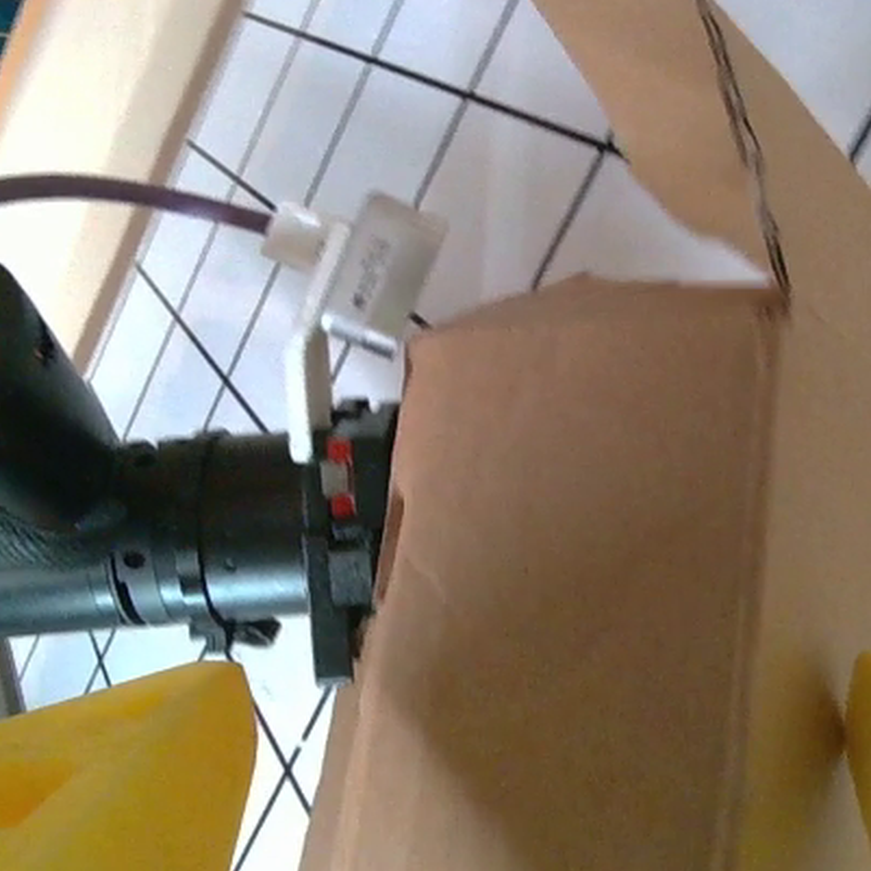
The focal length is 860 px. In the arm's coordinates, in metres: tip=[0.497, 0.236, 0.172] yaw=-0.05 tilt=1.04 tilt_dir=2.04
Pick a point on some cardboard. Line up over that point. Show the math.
Cardboard: pixel (680, 496)
Spot straight below the gripper: (546, 701)
Offset right in the picture ≈ 0.019 m
Offset up in the picture ≈ 0.019 m
Picture right, in the arm's axes = (cos(yaw), sin(yaw)) = (cos(-0.05), sin(-0.05)) = (0.999, -0.050)
Picture up, in the arm's axes = (-sin(yaw), cos(yaw)) = (0.050, 0.999)
Move = offset right · picture right + offset up · picture up = 0.019 · (0.999, -0.050) + 0.019 · (0.050, 0.999) = (0.020, 0.018) m
Goal = tip + move = (0.497, 0.236) + (0.020, 0.018) = (0.517, 0.254) m
Distance to move = √(0.020² + 0.018²) = 0.027 m
Lined up to begin with (within 0.02 m)? 0.027 ≥ 0.02, so no
